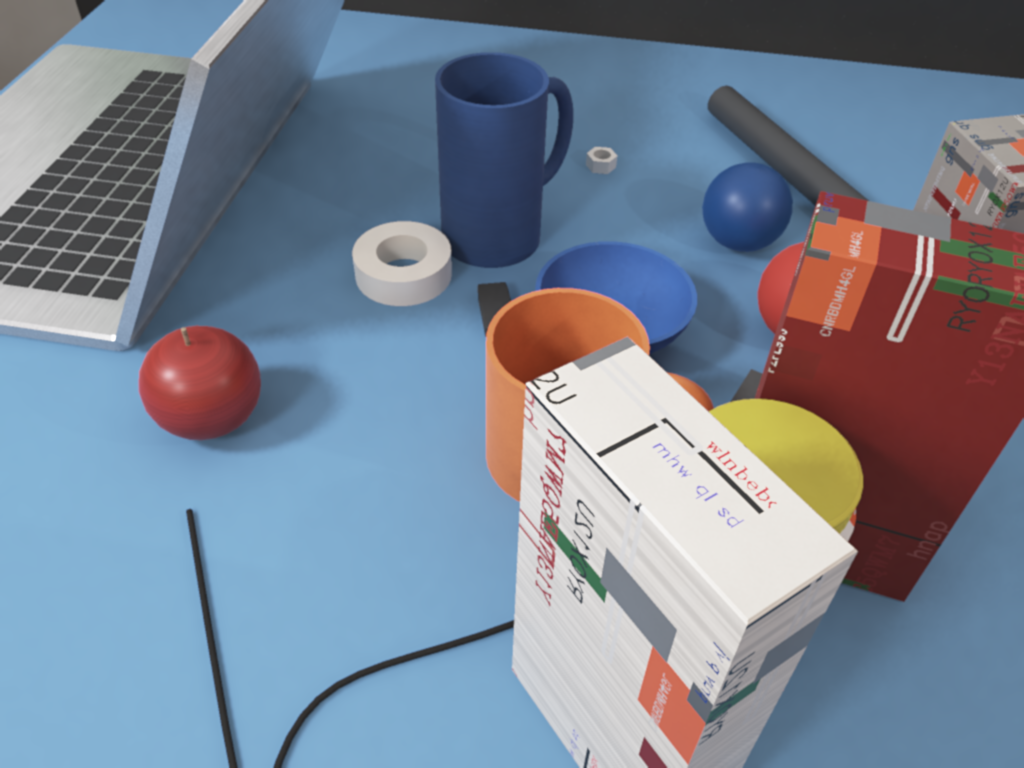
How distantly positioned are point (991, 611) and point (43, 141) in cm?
66.7

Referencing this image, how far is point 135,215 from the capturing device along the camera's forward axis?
591 millimetres

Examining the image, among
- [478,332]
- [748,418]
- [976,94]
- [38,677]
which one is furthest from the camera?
[976,94]

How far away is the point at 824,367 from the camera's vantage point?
1.121 ft

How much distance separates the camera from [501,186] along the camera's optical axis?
538mm

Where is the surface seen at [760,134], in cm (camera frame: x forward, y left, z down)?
(66.3, -18.2, -18.3)

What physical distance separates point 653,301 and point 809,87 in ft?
1.075

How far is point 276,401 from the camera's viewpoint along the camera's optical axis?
498 mm

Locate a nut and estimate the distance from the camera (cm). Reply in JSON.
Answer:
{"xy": [601, 160], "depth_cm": 65.4}

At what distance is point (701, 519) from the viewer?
22.9 centimetres

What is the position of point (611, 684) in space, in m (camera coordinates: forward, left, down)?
(0.298, -0.033, 0.099)

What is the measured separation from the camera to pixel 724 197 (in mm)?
565

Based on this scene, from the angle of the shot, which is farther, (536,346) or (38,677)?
(536,346)

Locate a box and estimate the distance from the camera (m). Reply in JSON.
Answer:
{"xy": [657, 570], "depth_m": 0.237}

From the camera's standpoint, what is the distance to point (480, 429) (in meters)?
0.487

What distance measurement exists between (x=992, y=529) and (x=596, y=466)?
0.990 feet

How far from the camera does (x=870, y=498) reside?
0.380 metres

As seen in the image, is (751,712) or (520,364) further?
(520,364)

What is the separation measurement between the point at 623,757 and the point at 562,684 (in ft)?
0.120
